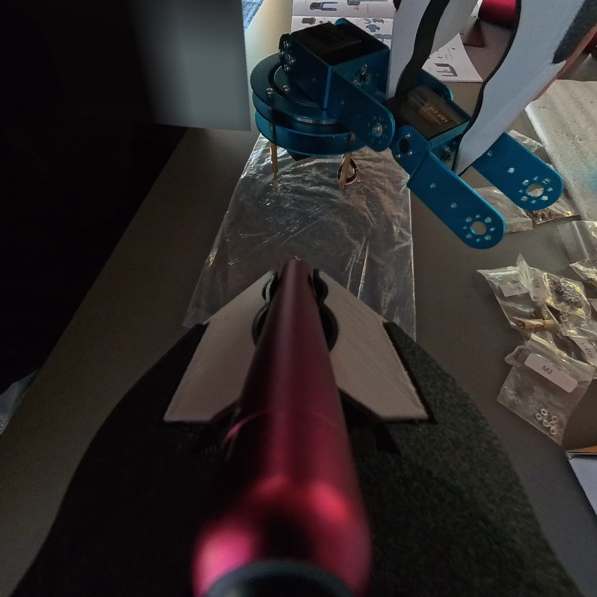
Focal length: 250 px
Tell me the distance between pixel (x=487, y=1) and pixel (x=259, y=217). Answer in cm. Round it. 62 centimetres
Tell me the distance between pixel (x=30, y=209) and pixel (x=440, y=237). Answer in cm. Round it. 34 centimetres
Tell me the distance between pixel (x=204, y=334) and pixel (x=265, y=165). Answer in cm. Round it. 24 centimetres
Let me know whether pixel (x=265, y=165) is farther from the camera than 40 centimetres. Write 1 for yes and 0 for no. 0
